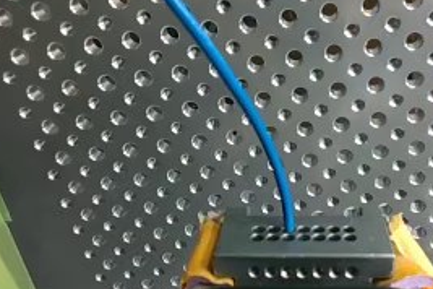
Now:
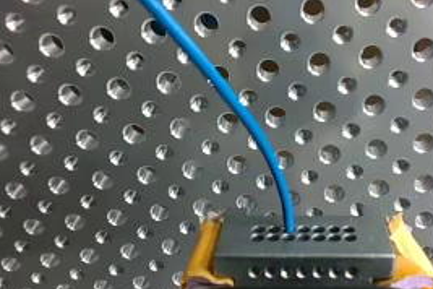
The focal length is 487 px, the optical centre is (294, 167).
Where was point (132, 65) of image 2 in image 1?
[153, 60]
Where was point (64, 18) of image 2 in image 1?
[103, 25]
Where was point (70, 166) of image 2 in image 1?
[105, 139]
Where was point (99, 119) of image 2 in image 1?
[128, 102]
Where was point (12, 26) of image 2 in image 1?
[63, 32]
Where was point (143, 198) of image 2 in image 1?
[161, 165]
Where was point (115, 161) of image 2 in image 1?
[140, 136]
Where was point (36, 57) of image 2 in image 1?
[81, 55]
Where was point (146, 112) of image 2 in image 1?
[164, 96]
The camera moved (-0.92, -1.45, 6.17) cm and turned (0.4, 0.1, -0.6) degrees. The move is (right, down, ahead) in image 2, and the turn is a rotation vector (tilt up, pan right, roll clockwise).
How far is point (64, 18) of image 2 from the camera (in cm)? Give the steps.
In image 1: (103, 25)
Lens distortion: small
With the camera's turn undone = (103, 25) rotated by (-0.4, -0.1, 0.6) degrees = (104, 27)
Disparity in x = 104 - 64 = 40 px
Pixels from centre = 104 - 294 = -190 px
Depth = (focal length * move right - pixels from centre * move ahead) / disparity = (487 * (-0.92) - (-190) * 6.17) / 40 = (-448.04 - (-1172.3)) / 40 = 724.26 / 40 = 18.1 cm
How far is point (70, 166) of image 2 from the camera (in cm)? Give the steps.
In image 1: (105, 139)
Lens distortion: small
With the camera's turn undone = (105, 139) rotated by (-0.4, -0.1, 0.6) degrees = (104, 140)
Disparity in x = 104 - 70 = 34 px
Pixels from centre = 104 - 294 = -190 px
Depth = (focal length * move right - pixels from centre * move ahead) / disparity = (487 * (-0.92) - (-190) * 6.17) / 34 = (-448.04 - (-1172.3)) / 34 = 724.26 / 34 = 21.3 cm
